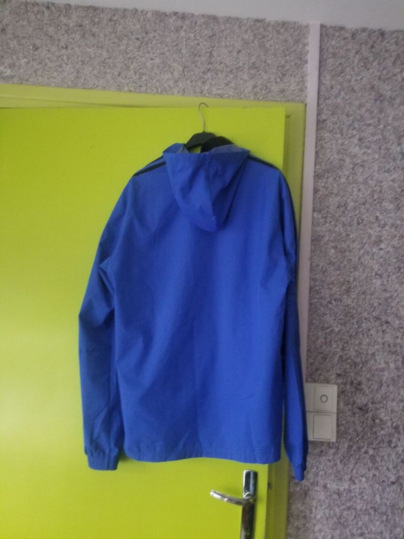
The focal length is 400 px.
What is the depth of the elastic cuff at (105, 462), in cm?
101.0
